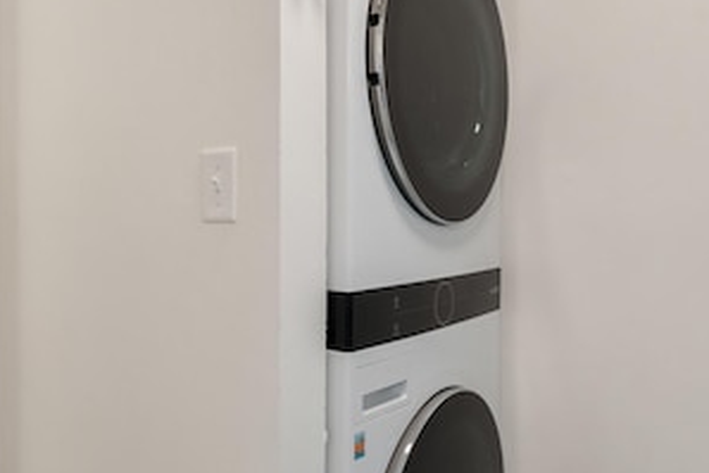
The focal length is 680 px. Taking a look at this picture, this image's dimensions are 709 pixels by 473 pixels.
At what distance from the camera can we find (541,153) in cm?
167

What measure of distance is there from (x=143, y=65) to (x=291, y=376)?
60 centimetres

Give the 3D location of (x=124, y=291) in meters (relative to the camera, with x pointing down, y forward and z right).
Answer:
(0.10, 1.22, -0.43)

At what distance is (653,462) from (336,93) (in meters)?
1.09

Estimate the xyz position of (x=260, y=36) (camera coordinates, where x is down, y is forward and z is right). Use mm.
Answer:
(-300, 1011, -145)

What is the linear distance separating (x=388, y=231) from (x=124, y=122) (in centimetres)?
52

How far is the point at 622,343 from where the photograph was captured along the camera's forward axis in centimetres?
159

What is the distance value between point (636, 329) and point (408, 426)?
638 mm

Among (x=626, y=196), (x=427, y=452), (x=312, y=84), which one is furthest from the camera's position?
(x=626, y=196)

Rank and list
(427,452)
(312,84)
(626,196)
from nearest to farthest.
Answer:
(312,84)
(427,452)
(626,196)

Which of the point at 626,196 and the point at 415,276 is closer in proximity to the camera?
the point at 415,276

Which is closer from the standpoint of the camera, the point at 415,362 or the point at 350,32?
the point at 350,32

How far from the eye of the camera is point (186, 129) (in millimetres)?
1112

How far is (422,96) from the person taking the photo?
119 centimetres

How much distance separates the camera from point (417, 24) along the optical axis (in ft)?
3.90

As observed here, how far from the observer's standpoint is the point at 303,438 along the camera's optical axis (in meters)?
1.03

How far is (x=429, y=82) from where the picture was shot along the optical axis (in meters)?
1.22

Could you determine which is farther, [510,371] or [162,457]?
[510,371]

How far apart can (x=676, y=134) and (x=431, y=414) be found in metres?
0.80

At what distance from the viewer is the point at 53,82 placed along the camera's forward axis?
1.34 metres

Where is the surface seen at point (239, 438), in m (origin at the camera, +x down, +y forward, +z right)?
(0.32, 1.05, -0.18)

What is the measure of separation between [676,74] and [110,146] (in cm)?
117

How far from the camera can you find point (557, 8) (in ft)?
5.36
